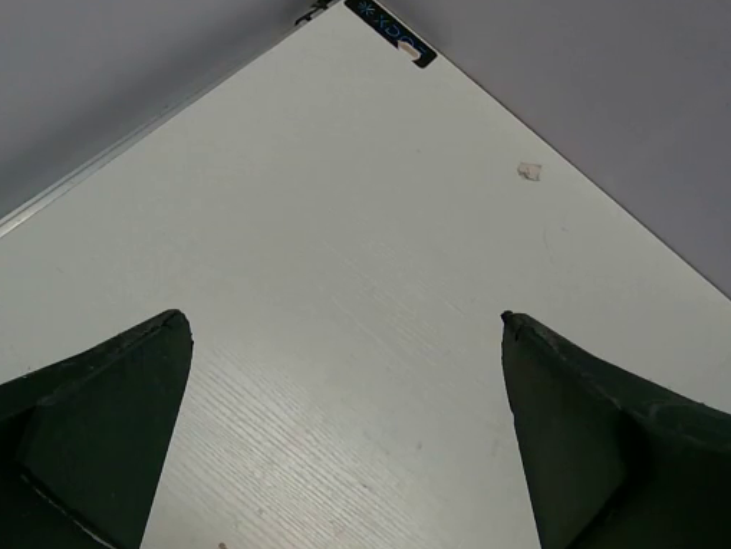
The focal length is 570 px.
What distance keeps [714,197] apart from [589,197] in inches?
4.50

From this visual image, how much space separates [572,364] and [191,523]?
32.3cm

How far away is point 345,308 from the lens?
449mm

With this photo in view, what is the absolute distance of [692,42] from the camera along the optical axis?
1.523 ft

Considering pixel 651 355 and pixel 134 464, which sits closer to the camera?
pixel 134 464

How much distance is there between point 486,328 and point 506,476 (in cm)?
11.9

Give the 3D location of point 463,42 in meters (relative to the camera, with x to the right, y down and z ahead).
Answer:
(0.102, -0.242, 0.582)

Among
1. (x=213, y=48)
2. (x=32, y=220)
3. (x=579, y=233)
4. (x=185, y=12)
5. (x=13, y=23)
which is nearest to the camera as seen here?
(x=13, y=23)

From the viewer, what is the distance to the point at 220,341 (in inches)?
15.98

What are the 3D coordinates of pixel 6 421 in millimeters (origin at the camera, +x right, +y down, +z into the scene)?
(-49, 20, 76)

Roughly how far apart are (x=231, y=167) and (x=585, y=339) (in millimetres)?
348

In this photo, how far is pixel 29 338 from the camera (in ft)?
1.201

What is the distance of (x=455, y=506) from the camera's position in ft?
1.361

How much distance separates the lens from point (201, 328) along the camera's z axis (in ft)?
1.330

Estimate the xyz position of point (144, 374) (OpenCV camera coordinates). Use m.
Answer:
(-0.047, 0.021, 0.120)

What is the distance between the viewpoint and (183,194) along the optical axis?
0.441m

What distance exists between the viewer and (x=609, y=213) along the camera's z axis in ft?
1.942

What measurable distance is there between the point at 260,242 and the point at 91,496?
35.7 centimetres

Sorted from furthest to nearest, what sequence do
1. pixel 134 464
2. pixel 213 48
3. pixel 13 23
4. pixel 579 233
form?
pixel 579 233
pixel 213 48
pixel 13 23
pixel 134 464

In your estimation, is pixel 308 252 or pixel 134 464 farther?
pixel 308 252

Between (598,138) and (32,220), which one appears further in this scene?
(598,138)

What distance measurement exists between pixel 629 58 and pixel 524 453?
48.5 centimetres

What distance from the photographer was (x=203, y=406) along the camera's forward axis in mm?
385
